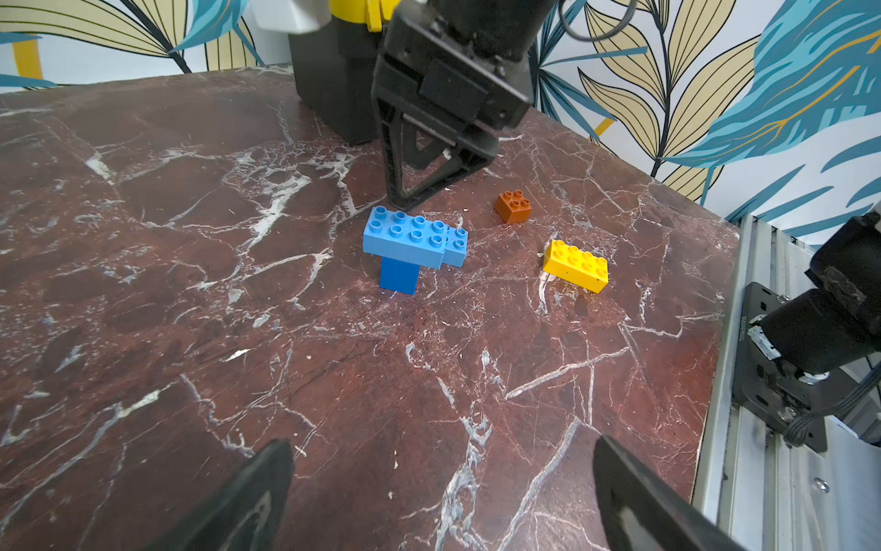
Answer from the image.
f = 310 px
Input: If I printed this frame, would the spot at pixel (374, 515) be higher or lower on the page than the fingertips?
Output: lower
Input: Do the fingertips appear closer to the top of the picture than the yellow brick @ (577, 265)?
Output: no
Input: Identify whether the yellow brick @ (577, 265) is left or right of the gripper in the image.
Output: right
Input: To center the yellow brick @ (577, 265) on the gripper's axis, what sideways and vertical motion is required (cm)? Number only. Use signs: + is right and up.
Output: (+14.5, -5.3)
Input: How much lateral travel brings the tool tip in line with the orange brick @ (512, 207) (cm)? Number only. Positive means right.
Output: +8.7
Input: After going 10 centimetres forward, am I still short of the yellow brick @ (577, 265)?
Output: yes
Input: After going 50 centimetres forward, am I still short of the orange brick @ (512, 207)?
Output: no
